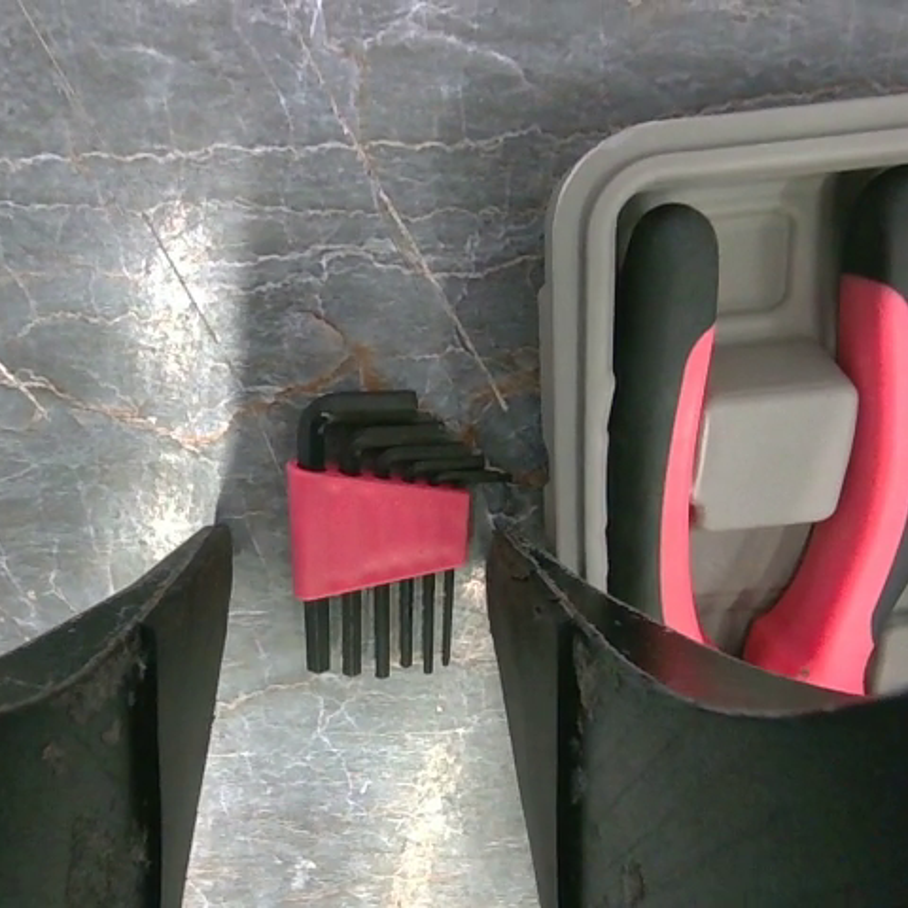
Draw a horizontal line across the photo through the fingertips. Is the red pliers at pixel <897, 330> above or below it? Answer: above
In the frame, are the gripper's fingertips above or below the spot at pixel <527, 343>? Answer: below
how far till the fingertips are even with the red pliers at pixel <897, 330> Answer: around 0.2 inches
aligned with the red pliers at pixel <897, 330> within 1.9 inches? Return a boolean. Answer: false
